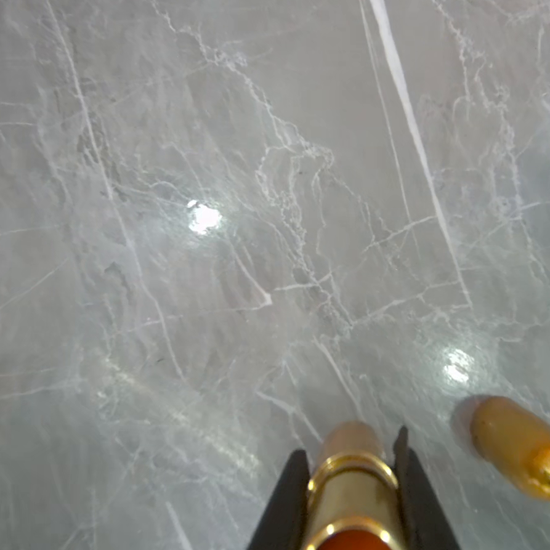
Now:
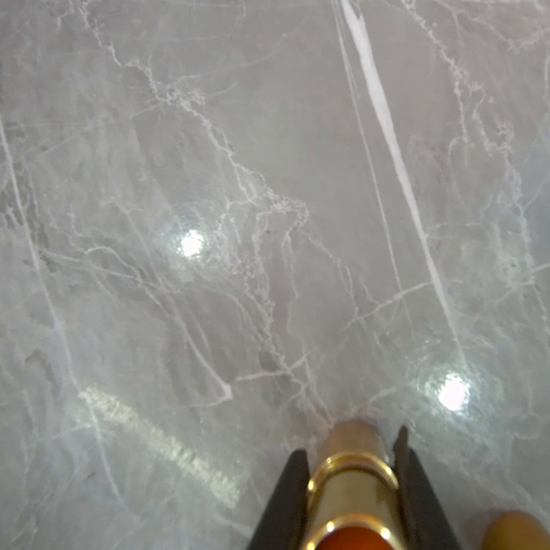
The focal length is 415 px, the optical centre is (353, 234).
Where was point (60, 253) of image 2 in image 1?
[129, 186]
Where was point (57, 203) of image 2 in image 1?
[126, 146]
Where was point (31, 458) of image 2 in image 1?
[112, 346]
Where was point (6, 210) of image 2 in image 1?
[84, 150]
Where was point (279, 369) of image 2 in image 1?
[310, 282]
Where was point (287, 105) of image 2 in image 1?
[317, 67]
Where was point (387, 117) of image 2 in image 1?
[401, 79]
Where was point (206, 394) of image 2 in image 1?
[251, 300]
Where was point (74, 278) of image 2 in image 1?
[142, 207]
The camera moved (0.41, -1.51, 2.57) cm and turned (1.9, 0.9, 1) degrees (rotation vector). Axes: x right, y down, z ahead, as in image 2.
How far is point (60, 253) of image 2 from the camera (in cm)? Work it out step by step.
Match in image 1: (129, 186)
Lens distortion: small
Corrected for the turn = (129, 186) rotated by (-1.9, -0.9, -1) degrees = (121, 204)
Shift in x = 121 - 60 = 61 px
Pixels from centre = 121 - 353 = -232 px
Depth = (focal length * move right - pixels from centre * move ahead) / shift = (415 * 0.41 - (-232) * 2.57) / 61 = (170.15 - (-596.24)) / 61 = 766.39 / 61 = 12.6 cm
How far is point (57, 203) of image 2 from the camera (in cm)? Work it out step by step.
Match in image 1: (126, 146)
Lens distortion: small, but non-square pixels can throw off triangulation
Depth by eye: about 12.7 cm
